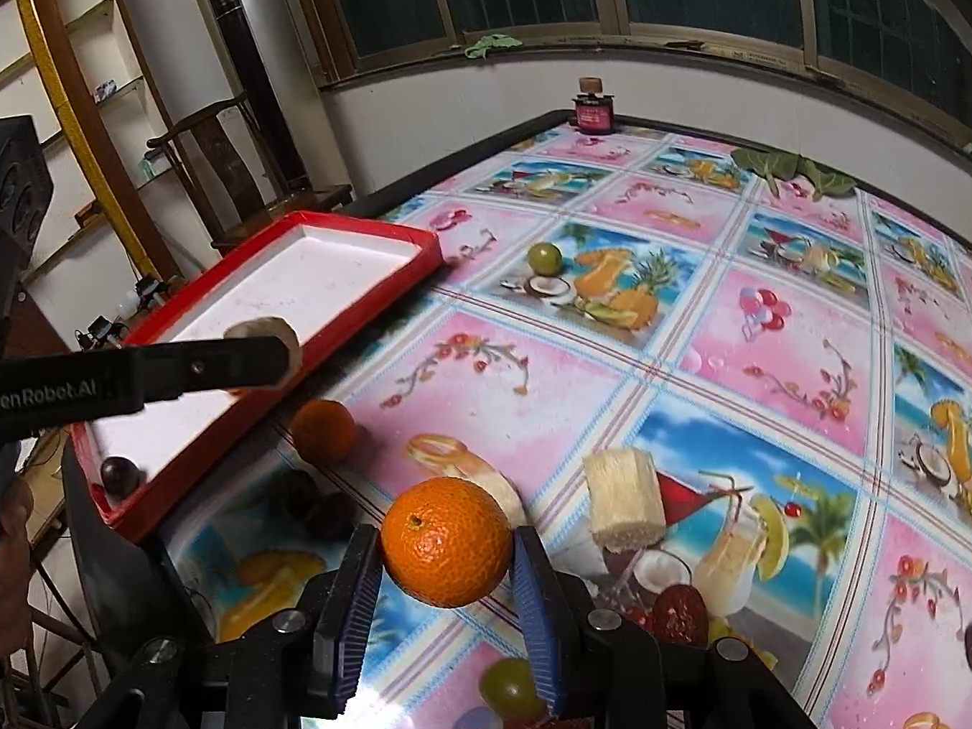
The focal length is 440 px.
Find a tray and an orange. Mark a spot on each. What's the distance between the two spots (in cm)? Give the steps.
Tray: at (316, 271), depth ≈ 36.3 cm
Orange: at (444, 534), depth ≈ 10.6 cm
Gap in the image plane ≈ 19.5 cm
Depth gap = 36.3 - 10.6 = 25.7 cm
Straight-line distance = sqrt(gap in the image plane^2 + depth gap^2) = sqrt(19.5^2 + 25.7^2) = 32.3 cm
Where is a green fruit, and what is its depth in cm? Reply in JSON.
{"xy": [544, 258], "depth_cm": 29.2}
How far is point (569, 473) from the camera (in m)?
0.20
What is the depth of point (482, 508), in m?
0.11
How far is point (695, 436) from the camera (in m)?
0.19
